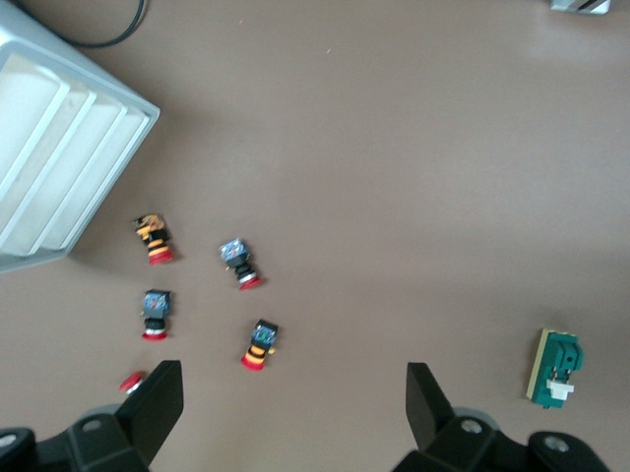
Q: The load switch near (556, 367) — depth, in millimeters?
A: The depth is 584 mm.
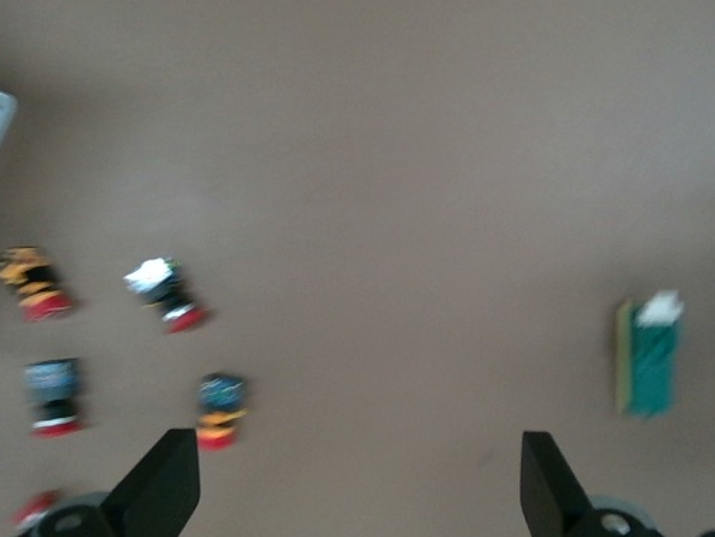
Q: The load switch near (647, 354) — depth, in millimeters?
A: The depth is 589 mm.
